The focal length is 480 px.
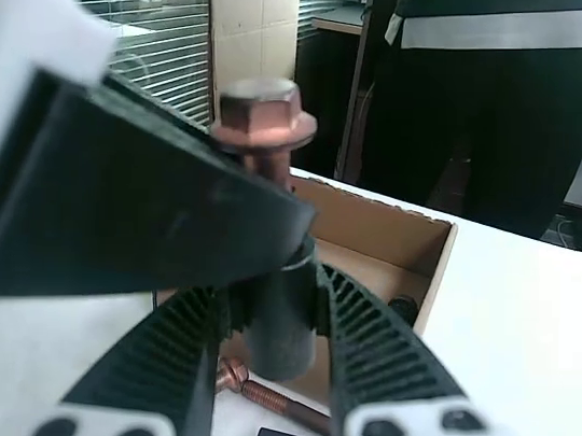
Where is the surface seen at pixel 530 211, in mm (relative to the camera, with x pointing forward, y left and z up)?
(875, -433, 12)

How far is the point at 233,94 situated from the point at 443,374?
0.07m

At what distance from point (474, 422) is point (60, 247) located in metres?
0.07

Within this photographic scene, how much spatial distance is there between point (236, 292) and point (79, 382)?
0.05m

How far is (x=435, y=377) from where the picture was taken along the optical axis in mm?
89

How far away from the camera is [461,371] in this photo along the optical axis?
0.30 m

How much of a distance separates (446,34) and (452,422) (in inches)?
30.26

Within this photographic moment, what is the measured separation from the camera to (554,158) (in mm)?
813

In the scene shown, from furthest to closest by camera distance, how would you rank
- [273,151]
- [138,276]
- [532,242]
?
1. [532,242]
2. [273,151]
3. [138,276]

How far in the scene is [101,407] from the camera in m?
0.08

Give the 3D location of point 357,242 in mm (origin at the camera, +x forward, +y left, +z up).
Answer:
(392, -54, -20)

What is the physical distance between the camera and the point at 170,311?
0.11 meters

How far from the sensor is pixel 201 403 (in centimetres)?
9.3

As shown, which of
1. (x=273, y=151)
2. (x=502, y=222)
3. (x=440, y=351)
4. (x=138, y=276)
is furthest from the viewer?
(x=502, y=222)

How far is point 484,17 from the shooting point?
71.6 centimetres

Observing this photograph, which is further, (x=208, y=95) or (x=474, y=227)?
(x=208, y=95)

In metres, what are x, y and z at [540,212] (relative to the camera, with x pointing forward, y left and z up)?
(0.877, -0.452, 0.010)

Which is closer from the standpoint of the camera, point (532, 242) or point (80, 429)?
point (80, 429)

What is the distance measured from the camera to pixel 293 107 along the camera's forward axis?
98mm

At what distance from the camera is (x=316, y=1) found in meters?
1.64

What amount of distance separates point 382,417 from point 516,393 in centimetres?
25.6

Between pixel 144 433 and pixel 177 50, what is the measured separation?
109.4cm
